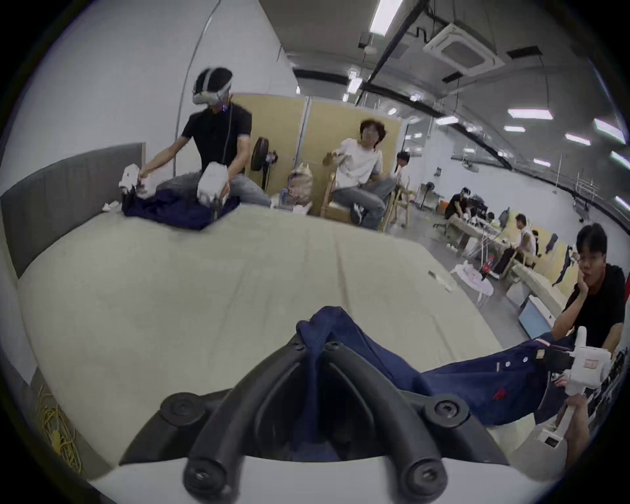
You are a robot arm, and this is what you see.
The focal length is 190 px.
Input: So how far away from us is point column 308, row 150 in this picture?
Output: Estimated at 174.2 centimeters.
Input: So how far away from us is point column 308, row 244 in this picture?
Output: Estimated at 72.5 centimeters.
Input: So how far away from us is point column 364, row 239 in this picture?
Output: Estimated at 90.8 centimeters.
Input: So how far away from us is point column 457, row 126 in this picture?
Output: Estimated at 466.6 centimeters.
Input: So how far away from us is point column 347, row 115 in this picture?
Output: Estimated at 152.6 centimeters.
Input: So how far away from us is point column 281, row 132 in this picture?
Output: Estimated at 163.8 centimeters.
